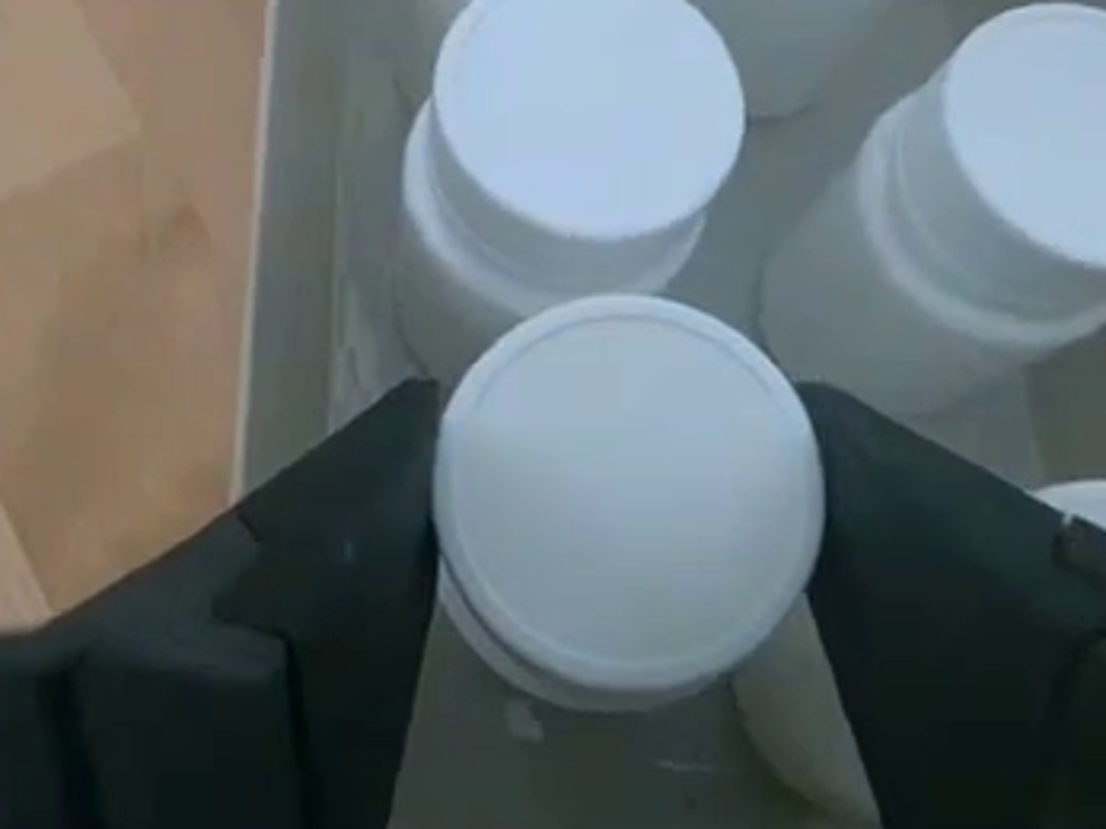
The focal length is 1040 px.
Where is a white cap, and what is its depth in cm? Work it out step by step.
Position in the image: (629, 479)
Edges: (627, 298), (627, 693)
Size in pixels = 693 - 298 = 395 px
Actual size ~ 3.6 cm
Depth = focal length * actual size / size in pixels = 1040 * 3.6 / 395 = 9.5 cm
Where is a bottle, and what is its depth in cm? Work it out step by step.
Position in the image: (1034, 189)
Edges: (889, 110), (1092, 330)
Size in pixels = sqrt((1092 - 889)**2 + (330 - 110)**2) = 299 px
Actual size ~ 3.9 cm
Depth = focal length * actual size / size in pixels = 1040 * 3.9 / 299 = 13.6 cm
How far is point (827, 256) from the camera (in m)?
0.16
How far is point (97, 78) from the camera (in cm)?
19.3
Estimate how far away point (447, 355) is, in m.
0.16
